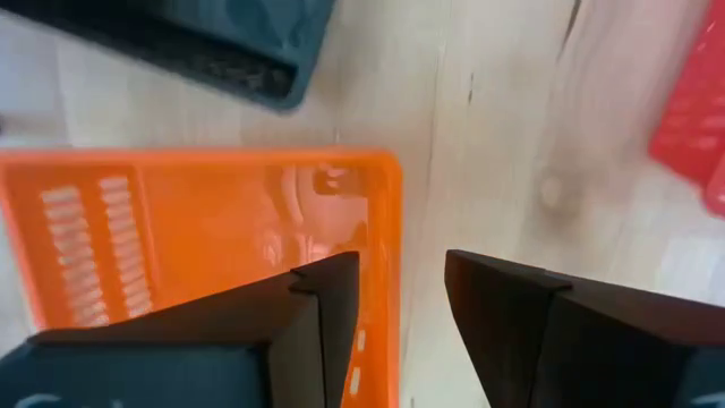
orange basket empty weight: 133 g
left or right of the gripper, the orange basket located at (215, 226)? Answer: Left, as far as I can tell.
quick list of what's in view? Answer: An orange plastic basket, part of a dark bin-like object, part of a red plastic object, a light wooden surface and two black gripper jaws.
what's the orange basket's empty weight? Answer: 133 g
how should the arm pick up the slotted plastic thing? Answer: Put one jaw on each side of its rim and close gently so the thin plastic wall doesn't flex.
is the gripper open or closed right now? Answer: It's open, with a clear gap between the two jaws.
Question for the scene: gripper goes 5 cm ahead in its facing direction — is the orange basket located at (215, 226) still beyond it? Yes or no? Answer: yes
